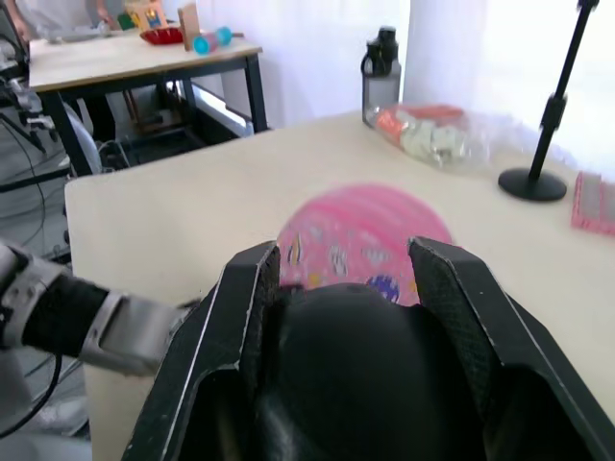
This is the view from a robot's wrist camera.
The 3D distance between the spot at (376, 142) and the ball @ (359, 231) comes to 54.4 cm.
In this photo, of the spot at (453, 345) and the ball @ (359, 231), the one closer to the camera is the spot at (453, 345).
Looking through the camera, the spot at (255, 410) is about 6.3 cm away.
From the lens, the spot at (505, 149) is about 70.2 cm away.
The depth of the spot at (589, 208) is 55.0 cm.
